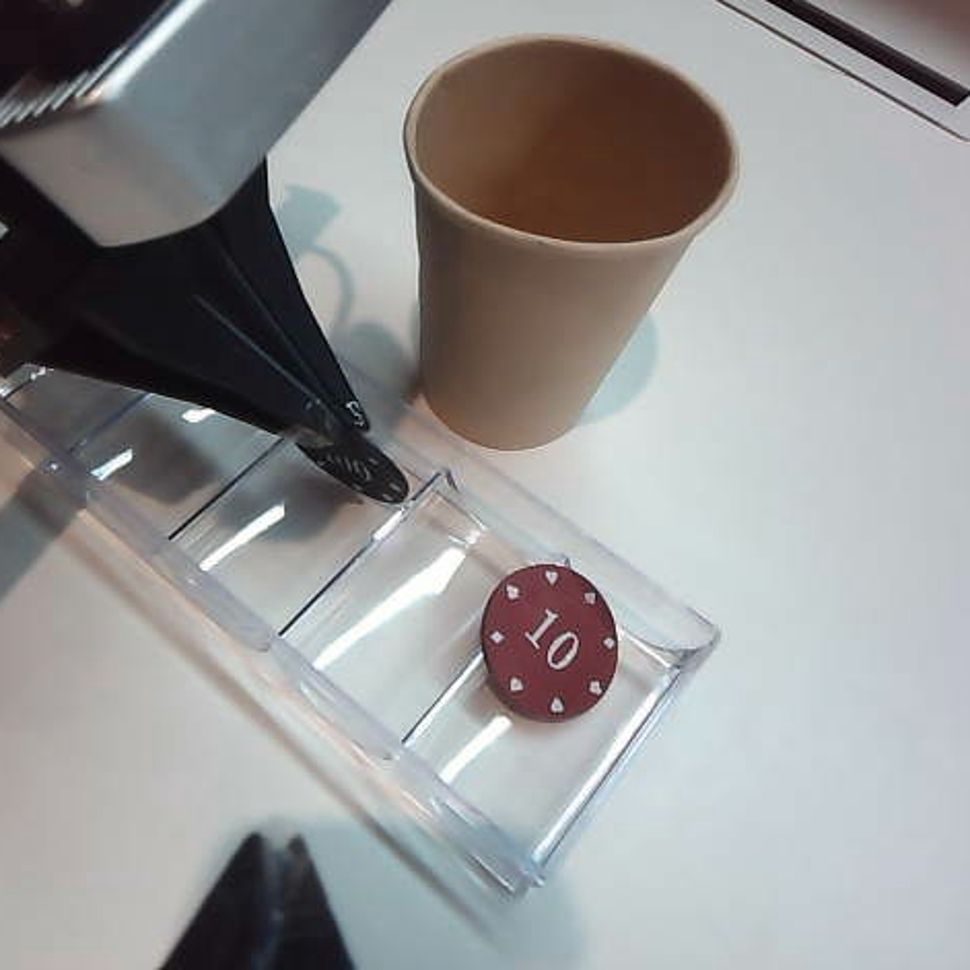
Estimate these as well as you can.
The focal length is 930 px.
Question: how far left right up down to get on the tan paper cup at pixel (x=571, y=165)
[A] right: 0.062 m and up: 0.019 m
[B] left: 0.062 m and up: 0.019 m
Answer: [A] right: 0.062 m and up: 0.019 m

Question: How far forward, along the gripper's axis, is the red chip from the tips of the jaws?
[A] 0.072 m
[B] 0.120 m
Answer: [B] 0.120 m

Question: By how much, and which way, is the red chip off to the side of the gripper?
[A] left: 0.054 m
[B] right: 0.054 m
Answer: [B] right: 0.054 m

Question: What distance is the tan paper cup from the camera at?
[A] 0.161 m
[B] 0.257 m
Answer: [B] 0.257 m

